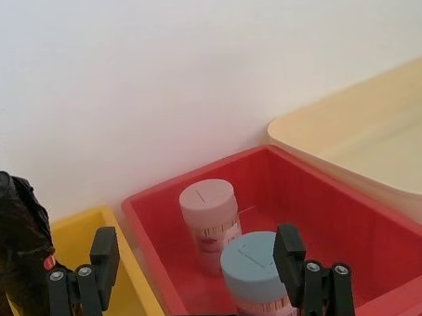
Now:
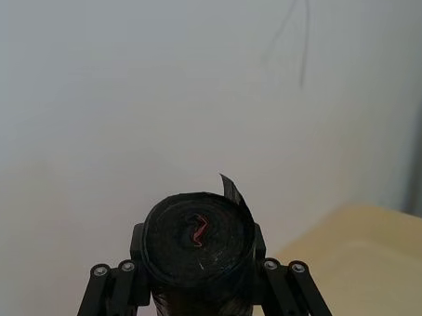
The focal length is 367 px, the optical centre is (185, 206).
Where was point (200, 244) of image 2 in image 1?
moved
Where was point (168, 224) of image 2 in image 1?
moved
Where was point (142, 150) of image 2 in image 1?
out of view
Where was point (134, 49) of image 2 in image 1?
out of view
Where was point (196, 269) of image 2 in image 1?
moved
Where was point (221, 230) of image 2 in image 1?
moved
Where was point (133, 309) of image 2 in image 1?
on the gripper
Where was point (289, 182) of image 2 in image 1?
[344, 12]
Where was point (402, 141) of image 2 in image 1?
out of view
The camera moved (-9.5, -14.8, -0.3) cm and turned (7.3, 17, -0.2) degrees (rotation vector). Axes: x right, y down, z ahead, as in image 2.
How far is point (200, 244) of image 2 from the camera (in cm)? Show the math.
Match in image 1: it moved, so can't triangulate
Estimated depth ~ 15.2 cm
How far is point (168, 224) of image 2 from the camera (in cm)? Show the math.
Match in image 1: it moved, so can't triangulate
Estimated depth ~ 15.9 cm
